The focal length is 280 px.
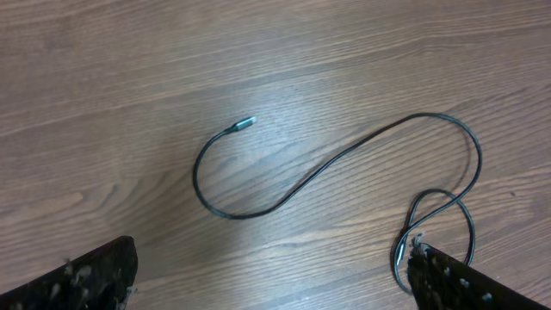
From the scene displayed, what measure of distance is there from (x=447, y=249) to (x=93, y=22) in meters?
0.56

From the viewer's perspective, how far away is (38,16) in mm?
330

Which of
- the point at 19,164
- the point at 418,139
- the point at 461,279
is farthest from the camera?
the point at 418,139

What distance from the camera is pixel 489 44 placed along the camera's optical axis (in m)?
0.41

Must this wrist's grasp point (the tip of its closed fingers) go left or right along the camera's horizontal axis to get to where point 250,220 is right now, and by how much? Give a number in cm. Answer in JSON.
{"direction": "left", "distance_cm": 3.3}

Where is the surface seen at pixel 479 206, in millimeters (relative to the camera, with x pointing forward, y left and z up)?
(405, -296, -74)

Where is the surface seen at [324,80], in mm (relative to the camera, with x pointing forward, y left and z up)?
(377, -64, 101)

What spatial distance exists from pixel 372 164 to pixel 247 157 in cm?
17.1

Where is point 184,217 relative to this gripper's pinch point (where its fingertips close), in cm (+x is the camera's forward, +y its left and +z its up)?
(25.3, 11.4, -4.4)

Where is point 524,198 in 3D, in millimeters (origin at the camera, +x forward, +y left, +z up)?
(416, -372, -65)

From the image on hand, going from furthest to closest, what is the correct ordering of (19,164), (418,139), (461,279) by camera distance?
(418,139) → (19,164) → (461,279)

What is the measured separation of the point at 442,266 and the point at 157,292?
1.165 feet

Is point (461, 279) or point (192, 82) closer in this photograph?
point (461, 279)

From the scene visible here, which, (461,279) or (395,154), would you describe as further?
(395,154)

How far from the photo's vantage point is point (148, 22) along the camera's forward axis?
0.35m

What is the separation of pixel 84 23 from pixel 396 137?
0.43 meters

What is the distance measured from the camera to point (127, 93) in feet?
1.12

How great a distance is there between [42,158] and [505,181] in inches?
24.57

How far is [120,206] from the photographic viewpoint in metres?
0.34

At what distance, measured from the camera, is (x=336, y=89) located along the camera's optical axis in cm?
37.9

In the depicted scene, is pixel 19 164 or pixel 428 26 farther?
pixel 428 26

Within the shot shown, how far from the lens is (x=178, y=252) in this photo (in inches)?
13.63

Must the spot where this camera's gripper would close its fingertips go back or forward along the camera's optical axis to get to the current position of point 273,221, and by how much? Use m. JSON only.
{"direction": "forward", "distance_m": 0.268}

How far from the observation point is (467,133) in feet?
1.33

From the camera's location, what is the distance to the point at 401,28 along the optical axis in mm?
394

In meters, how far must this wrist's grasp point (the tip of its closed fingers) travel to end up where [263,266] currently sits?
0.29

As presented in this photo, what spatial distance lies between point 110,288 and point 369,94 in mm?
373
